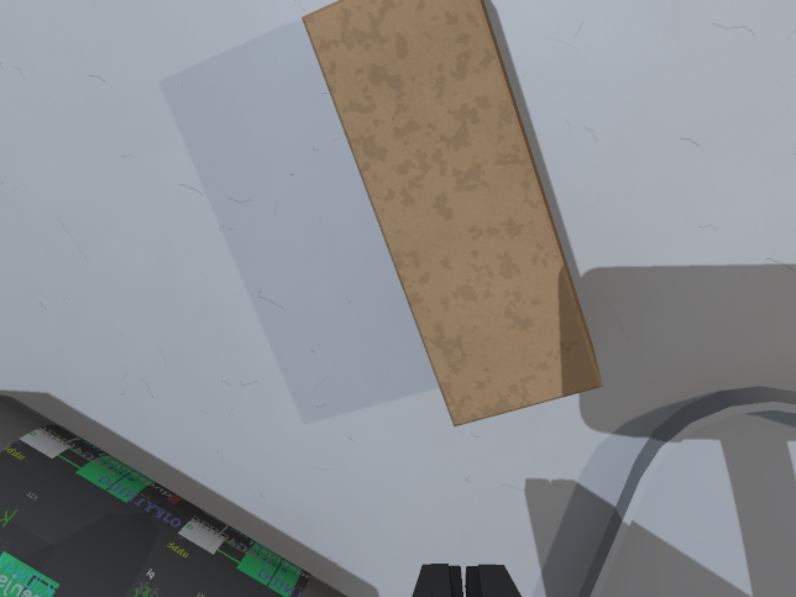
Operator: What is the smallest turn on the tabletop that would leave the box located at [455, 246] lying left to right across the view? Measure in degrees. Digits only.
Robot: 69
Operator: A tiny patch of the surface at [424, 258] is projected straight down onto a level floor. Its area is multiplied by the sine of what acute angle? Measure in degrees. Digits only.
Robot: 90
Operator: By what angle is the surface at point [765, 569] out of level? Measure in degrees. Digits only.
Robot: 0
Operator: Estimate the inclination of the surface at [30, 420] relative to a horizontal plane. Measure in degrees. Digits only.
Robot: 74
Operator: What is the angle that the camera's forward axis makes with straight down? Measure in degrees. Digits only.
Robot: 18
